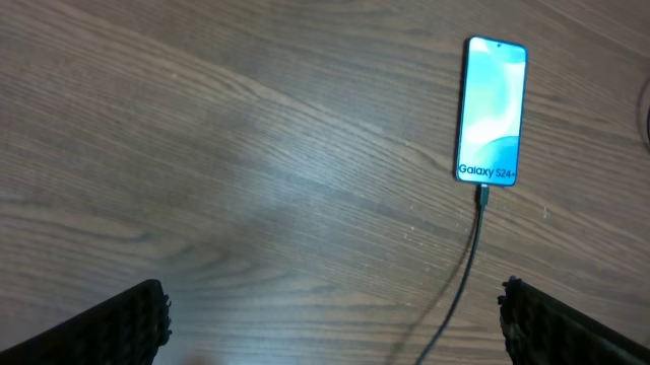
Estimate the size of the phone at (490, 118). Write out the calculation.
Real span ≈ 15.6 cm
Endpoints: (485, 183), (498, 40)
Span in pixels = √((498 − 485)² + (183 − 40)²) = 144 px
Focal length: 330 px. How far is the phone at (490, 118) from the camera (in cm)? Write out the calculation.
Distance = focal length × real span ÷ span in pixels = 330 × 15.6 ÷ 144 = 35.8 cm
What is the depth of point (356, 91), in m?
0.331
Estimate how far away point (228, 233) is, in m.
0.305
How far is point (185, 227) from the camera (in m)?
0.297
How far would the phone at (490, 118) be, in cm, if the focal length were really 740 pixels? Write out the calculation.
Distance = focal length × real span ÷ span in pixels = 740 × 15.6 ÷ 144 = 80.2 cm
